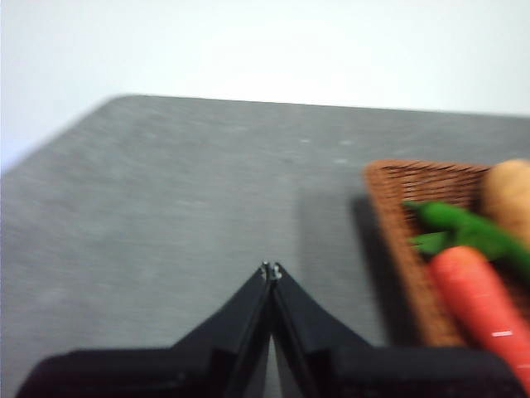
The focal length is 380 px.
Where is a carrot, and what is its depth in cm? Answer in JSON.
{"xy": [472, 289], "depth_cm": 26.0}
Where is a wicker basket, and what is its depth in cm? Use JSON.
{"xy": [396, 182], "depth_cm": 37.7}
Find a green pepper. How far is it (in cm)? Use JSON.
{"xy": [464, 228], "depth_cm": 33.2}
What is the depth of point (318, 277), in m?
0.317
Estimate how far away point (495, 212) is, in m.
0.337
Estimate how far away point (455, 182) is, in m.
0.380
